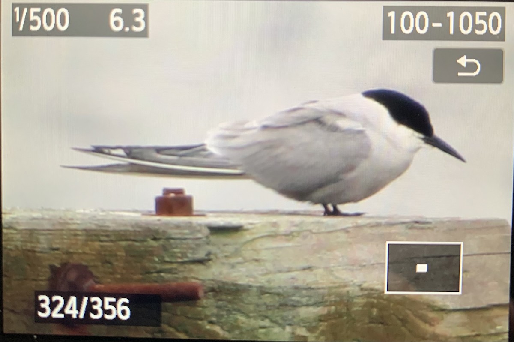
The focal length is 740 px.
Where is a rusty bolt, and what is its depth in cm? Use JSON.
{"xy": [174, 202], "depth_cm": 63.1}
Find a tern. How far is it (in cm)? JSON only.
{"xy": [300, 147], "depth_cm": 63.0}
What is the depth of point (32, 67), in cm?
63.2
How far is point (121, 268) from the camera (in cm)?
63.7
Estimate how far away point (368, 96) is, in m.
0.629
